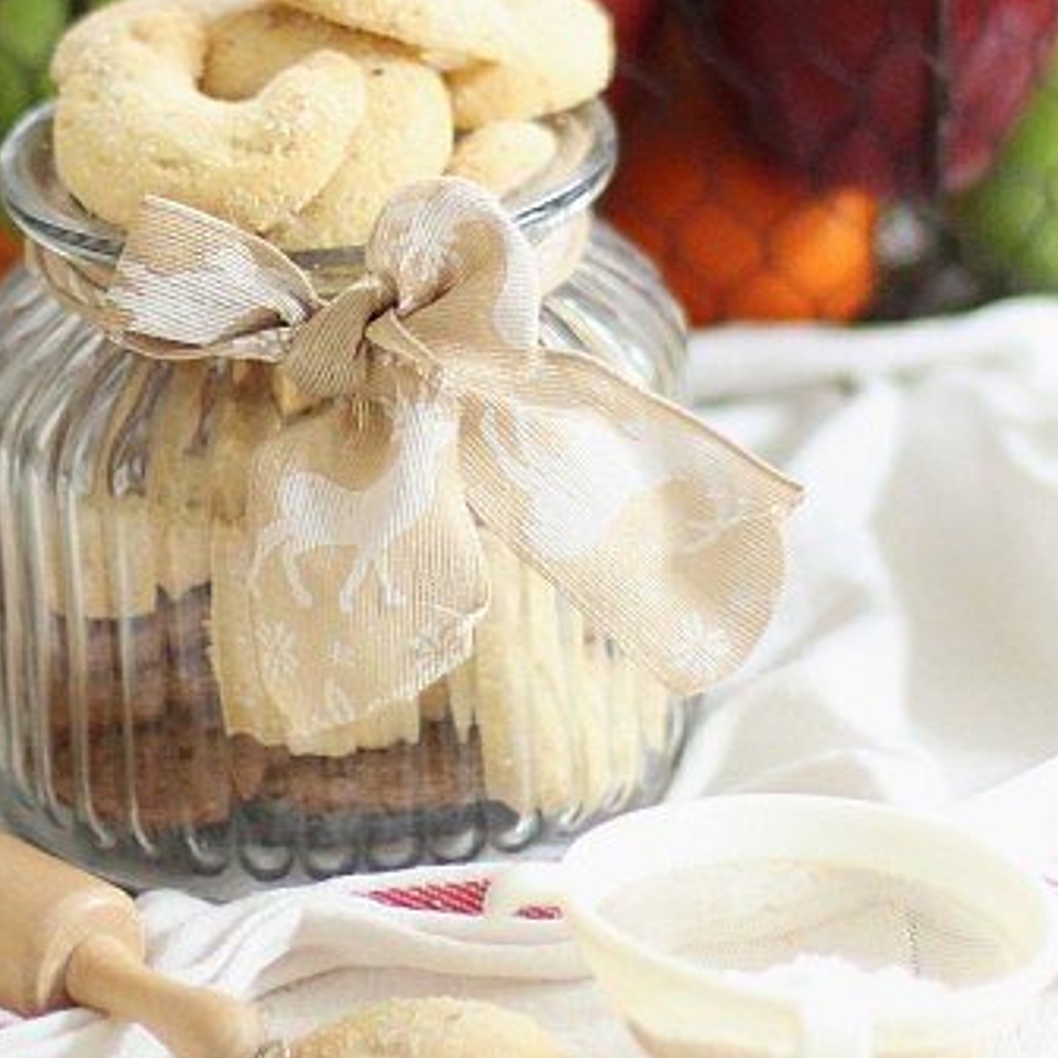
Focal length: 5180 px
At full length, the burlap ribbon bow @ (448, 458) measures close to 117 mm.
